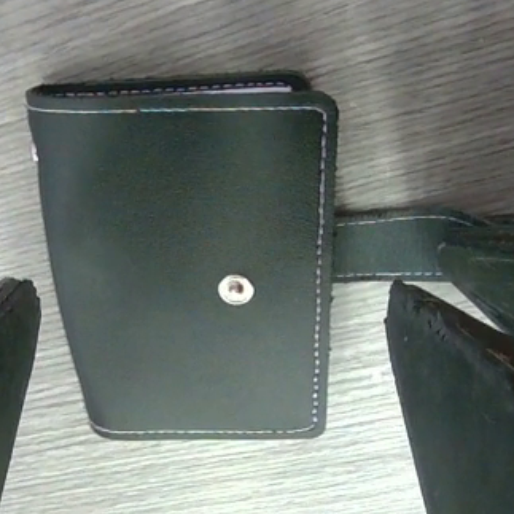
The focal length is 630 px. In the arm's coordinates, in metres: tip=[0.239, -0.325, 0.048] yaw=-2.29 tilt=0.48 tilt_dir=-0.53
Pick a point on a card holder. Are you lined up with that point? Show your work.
Card holder: at (185, 190)
Where the gripper would land: (217, 269)
Error right in the image ~ -0.008 m
Error up in the image ~ 0.022 m
Image right, in the arm's axes = (cos(yaw), sin(yaw)) = (cos(-2.29), sin(-2.29)) = (-0.659, -0.752)
Image up, in the arm's axes = (-sin(yaw), cos(yaw)) = (0.752, -0.659)
Move = error right * image right + error up * image up = -0.008 * (-0.659, -0.752) + 0.022 * (0.752, -0.659) = (0.022, -0.008) m
Goal = tip + move = (0.239, -0.325) + (0.022, -0.008) = (0.261, -0.333) m
Length of the move = sqrt(0.022**2 + (-0.008)**2) = 0.023 m
Lined up (within 0.02 m)? 0.023 >= 0.02, so no
